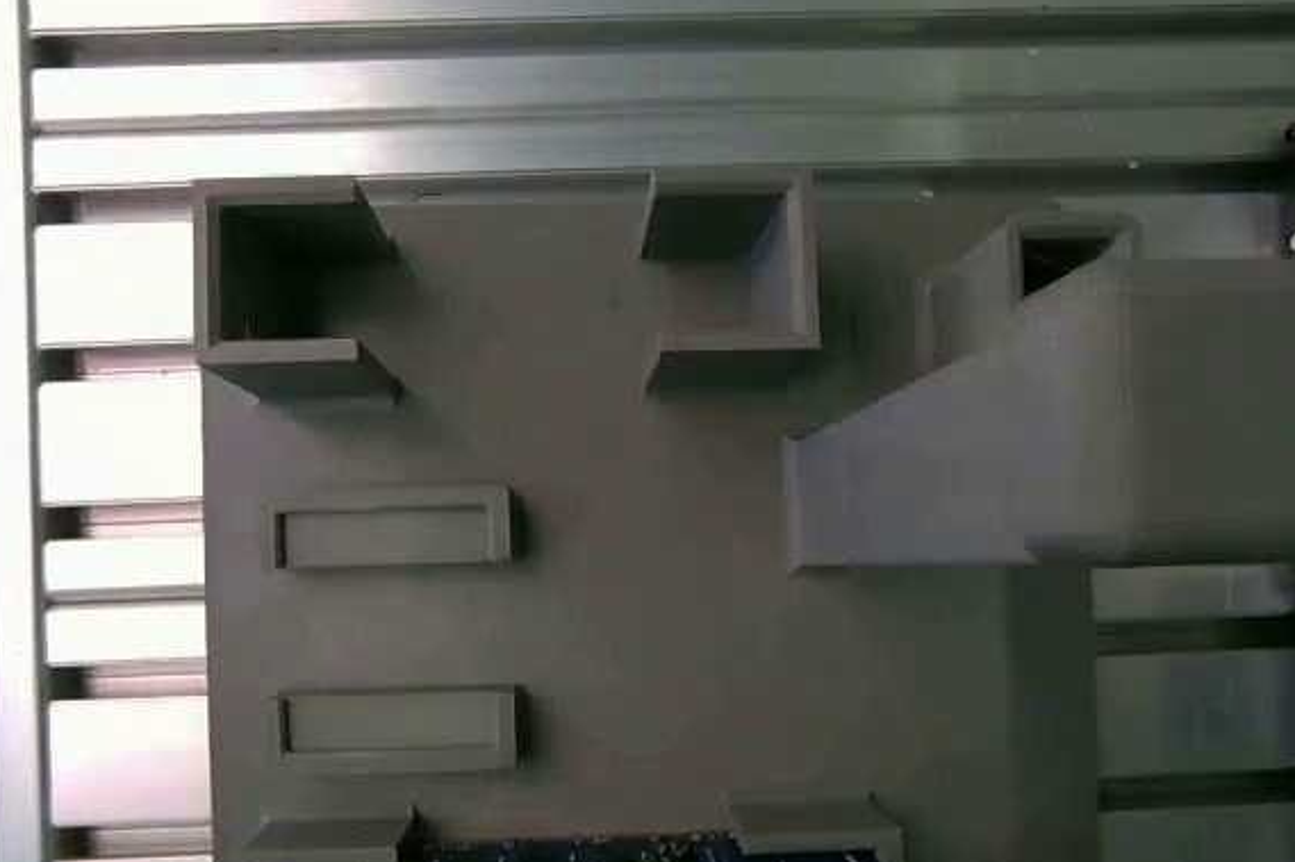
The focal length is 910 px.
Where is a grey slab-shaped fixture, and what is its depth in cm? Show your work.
Location: (727, 242)
Opposite edges: (725, 175), (733, 387)
Span in the image = √((733 − 725)² + (387 − 175)²) = 212 px
True span ≈ 4.6 cm
Depth = focal length × true span / span in the image = 910 × 4.6 / 212 = 19.7 cm
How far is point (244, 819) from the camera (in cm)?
21.6
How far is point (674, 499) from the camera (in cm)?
22.0
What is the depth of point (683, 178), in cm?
18.2
